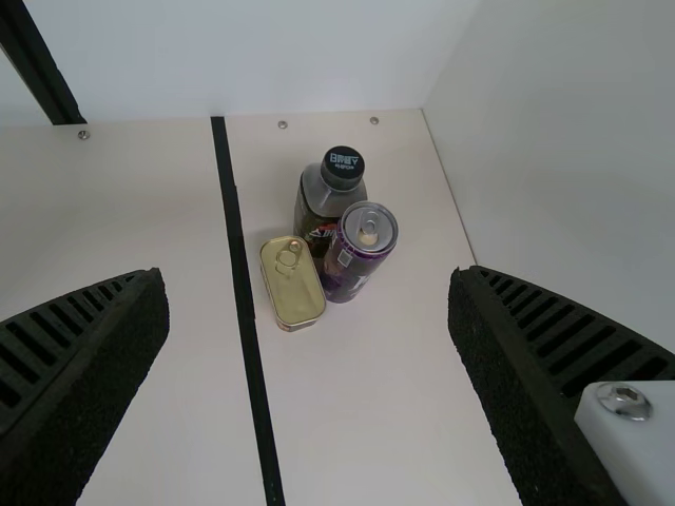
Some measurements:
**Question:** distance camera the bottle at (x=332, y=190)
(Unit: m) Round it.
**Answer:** 0.40 metres

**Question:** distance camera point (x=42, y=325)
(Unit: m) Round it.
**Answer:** 0.08 metres

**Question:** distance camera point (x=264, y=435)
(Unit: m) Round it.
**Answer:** 0.43 metres

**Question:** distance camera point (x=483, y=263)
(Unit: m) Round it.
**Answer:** 0.56 metres

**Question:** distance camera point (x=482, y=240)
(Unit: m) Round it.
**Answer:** 0.55 metres

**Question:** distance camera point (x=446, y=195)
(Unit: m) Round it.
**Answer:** 0.60 metres

